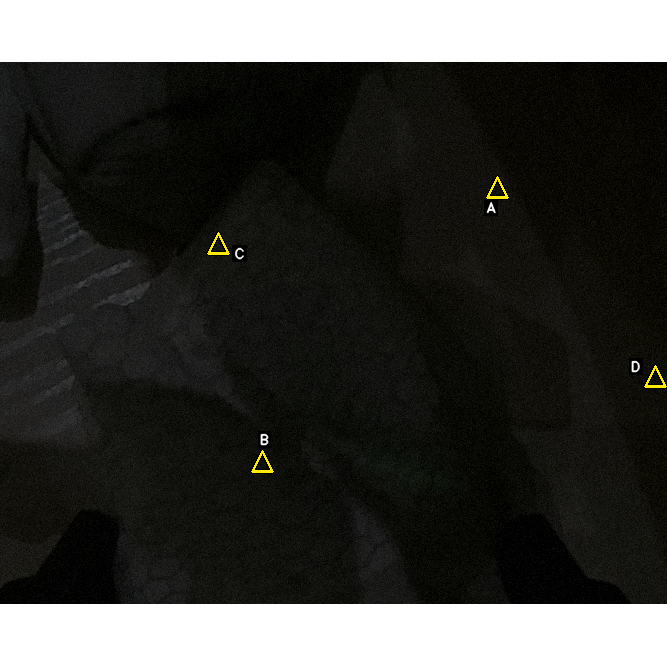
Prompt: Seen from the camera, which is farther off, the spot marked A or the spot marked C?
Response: the spot marked A

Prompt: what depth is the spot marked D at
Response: about 14.9 centimeters

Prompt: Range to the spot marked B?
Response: about 10.3 centimeters

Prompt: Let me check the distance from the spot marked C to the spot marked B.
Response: about 4.0 centimeters

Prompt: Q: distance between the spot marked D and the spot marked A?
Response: about 6.6 centimeters

